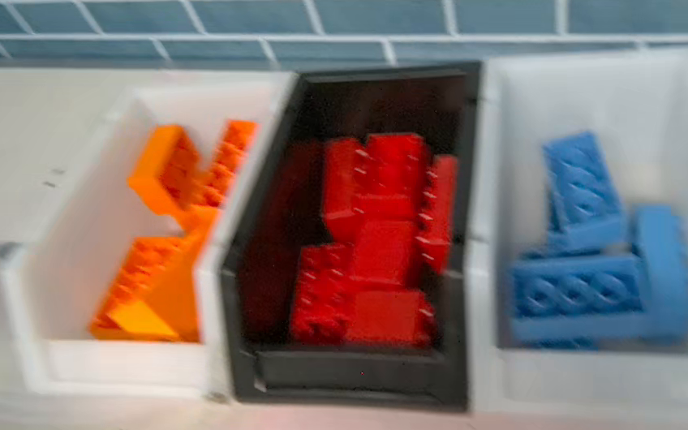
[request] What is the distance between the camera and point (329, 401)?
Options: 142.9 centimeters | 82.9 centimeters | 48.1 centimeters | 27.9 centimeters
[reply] 27.9 centimeters
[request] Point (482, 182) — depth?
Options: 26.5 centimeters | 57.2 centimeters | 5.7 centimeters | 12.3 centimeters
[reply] 26.5 centimeters
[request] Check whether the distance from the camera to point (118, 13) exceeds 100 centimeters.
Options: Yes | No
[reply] No
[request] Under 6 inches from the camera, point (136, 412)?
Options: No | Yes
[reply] No
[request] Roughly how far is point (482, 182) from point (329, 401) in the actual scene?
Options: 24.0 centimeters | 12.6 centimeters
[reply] 12.6 centimeters
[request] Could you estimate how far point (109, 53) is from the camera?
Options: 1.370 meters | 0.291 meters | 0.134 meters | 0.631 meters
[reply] 0.631 meters
